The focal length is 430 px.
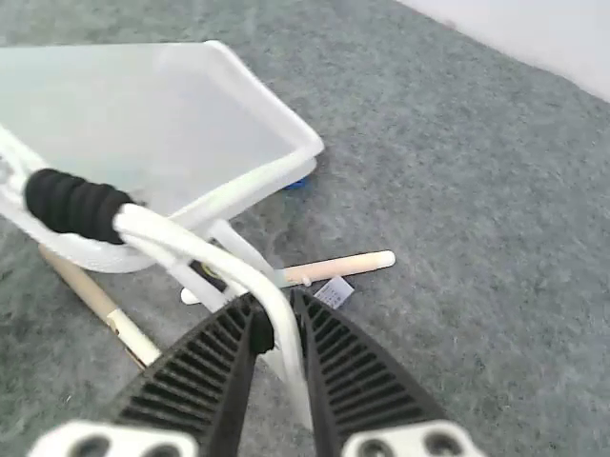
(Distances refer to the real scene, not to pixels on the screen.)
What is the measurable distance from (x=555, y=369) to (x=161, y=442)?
0.288 metres

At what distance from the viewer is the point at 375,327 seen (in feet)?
0.919

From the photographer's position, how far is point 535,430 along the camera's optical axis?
0.875 ft

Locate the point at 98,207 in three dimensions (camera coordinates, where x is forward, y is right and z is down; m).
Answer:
(0.130, -0.065, -0.007)

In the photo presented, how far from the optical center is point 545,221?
1.110 feet

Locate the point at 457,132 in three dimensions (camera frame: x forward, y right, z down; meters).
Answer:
(0.366, 0.122, -0.082)

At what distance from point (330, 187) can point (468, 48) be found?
8.46 inches

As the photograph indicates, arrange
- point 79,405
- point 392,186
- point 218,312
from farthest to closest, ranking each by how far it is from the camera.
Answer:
point 392,186 → point 79,405 → point 218,312

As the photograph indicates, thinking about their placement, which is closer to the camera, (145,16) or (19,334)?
(19,334)

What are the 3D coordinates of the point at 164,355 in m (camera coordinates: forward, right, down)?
(0.099, -0.034, 0.029)

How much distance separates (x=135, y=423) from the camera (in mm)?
79

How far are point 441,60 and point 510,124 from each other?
3.41 inches

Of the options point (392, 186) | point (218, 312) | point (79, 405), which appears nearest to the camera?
point (218, 312)

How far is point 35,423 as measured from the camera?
0.231 metres

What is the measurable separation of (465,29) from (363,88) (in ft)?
0.456

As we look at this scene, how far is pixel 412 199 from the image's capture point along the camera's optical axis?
1.075 ft

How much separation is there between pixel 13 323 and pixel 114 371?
0.067 meters

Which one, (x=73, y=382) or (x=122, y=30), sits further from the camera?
(x=122, y=30)

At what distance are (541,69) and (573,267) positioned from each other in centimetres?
20.2

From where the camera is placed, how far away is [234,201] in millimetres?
192

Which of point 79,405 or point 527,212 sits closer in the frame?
point 79,405

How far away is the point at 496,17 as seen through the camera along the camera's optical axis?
1.355ft

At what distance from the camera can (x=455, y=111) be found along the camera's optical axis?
14.80 inches
